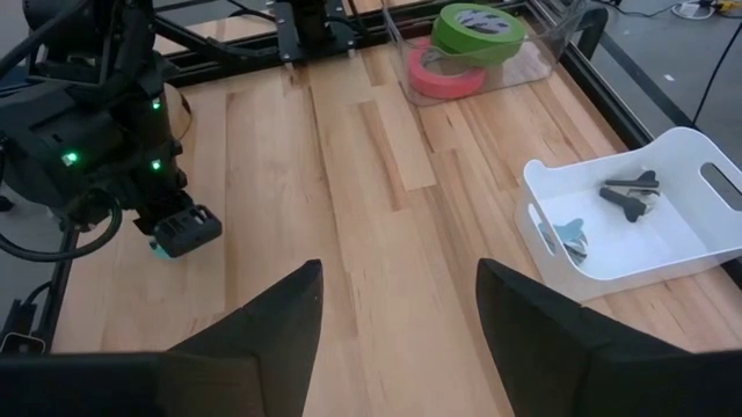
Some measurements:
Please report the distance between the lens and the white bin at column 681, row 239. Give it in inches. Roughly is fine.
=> Looks like 16 inches.
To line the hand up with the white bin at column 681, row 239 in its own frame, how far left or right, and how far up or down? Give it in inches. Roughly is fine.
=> You'd move 13 inches to the right and 5 inches down.
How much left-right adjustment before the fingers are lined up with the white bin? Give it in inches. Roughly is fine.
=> 13 inches to the right, more or less.
